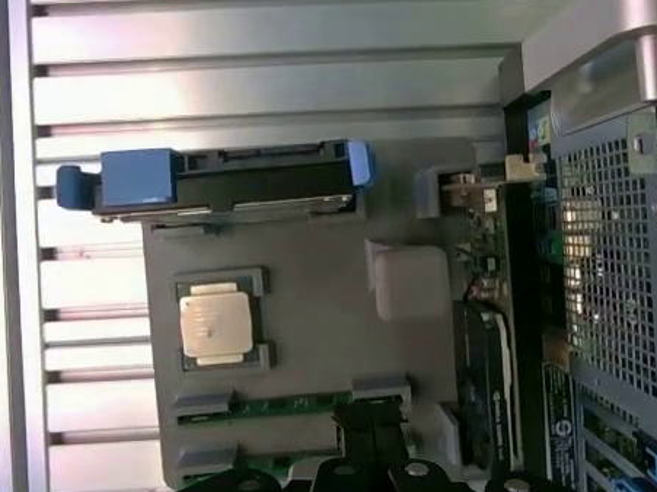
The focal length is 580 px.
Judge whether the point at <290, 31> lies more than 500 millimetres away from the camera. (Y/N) N
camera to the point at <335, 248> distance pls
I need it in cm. 36.9 centimetres
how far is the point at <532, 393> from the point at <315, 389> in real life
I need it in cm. 13.8 centimetres
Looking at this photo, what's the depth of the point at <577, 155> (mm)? 293 millimetres
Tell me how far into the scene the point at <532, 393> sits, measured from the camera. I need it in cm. 36.5 centimetres
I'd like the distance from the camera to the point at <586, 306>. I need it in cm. 29.8 centimetres
